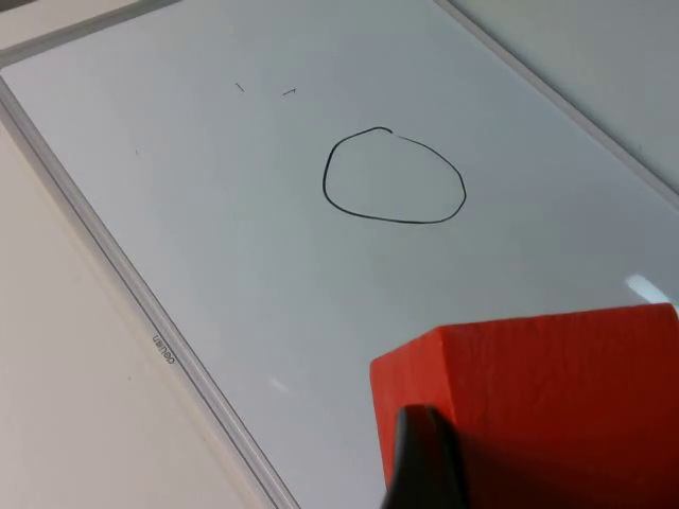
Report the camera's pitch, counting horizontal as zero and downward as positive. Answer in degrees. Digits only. 57
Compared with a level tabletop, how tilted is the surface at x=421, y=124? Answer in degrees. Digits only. 0
